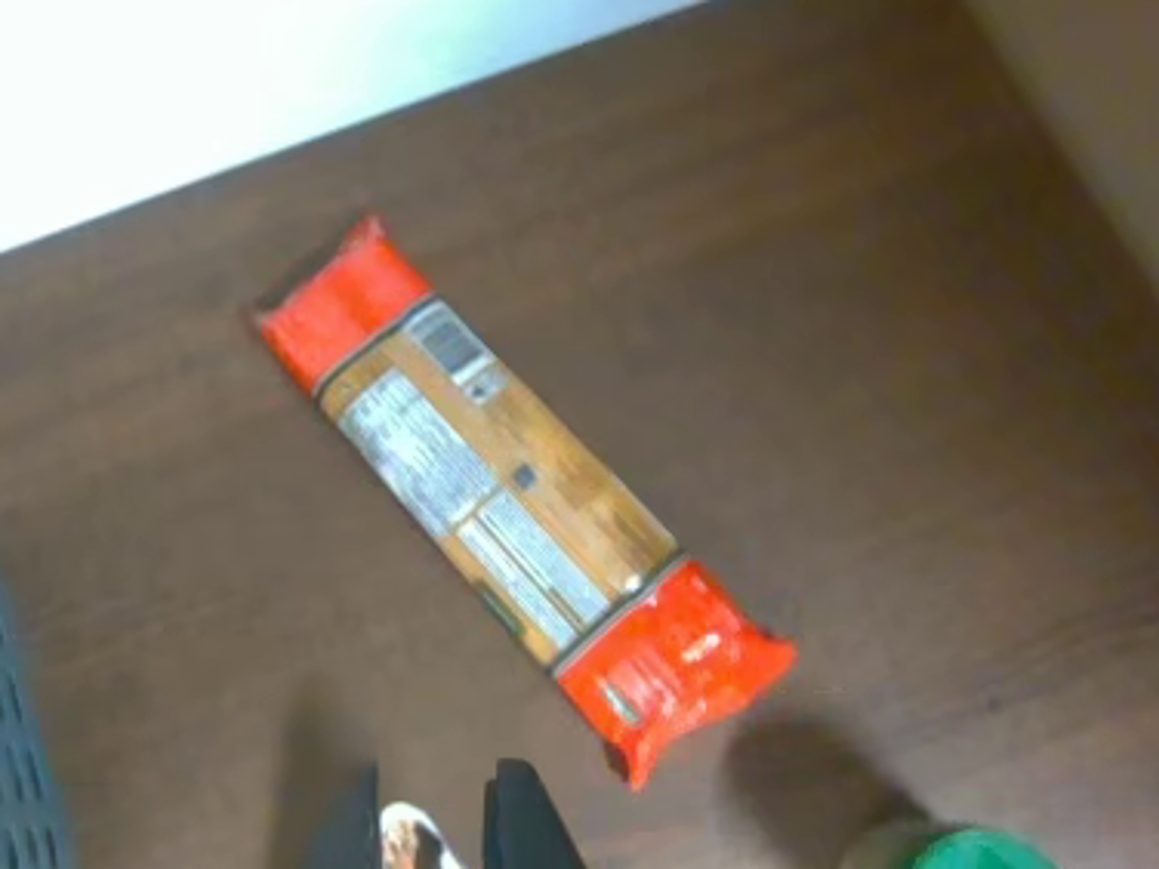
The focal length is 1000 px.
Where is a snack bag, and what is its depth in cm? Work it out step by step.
Location: (621, 614)
Edges: (331, 260), (714, 719)
Apparent span = sqrt((714 - 331)^2 + (719 - 260)^2) = 598 px
Physical span ≈ 29.7 cm
Depth = focal length * physical span / apparent span = 1000 * 29.7 / 598 = 49.7 cm
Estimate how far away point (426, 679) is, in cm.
48.9
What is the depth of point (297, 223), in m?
0.568
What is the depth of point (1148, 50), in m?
0.479
